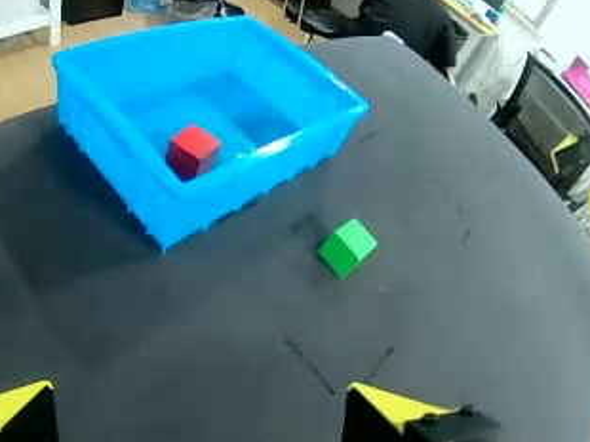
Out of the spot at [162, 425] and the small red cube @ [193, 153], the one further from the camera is the small red cube @ [193, 153].
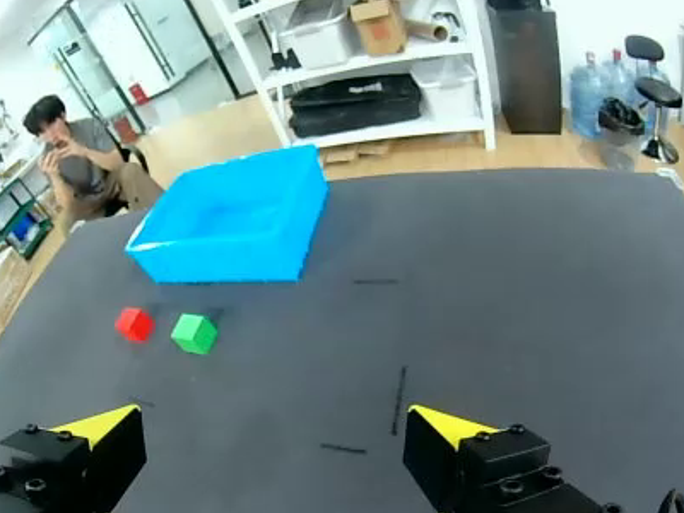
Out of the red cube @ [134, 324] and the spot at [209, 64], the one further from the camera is the spot at [209, 64].
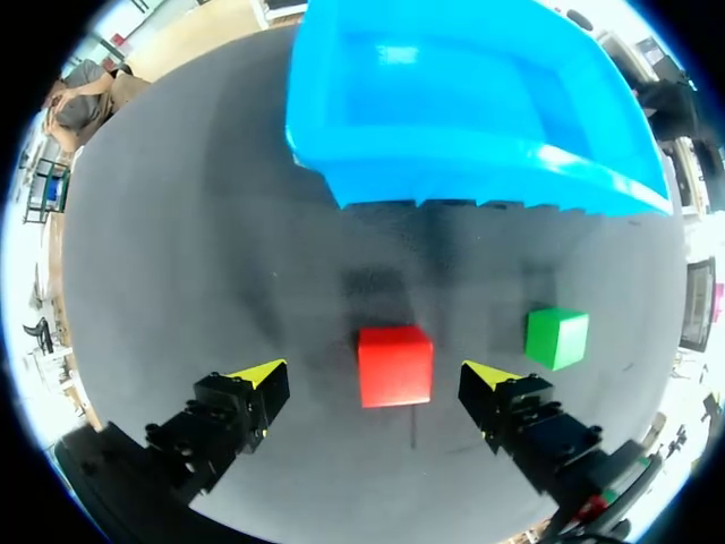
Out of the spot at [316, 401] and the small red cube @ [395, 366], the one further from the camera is the spot at [316, 401].
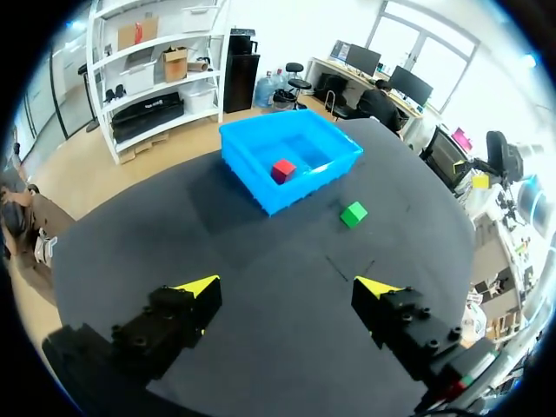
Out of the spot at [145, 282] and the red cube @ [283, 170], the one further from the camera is the red cube @ [283, 170].
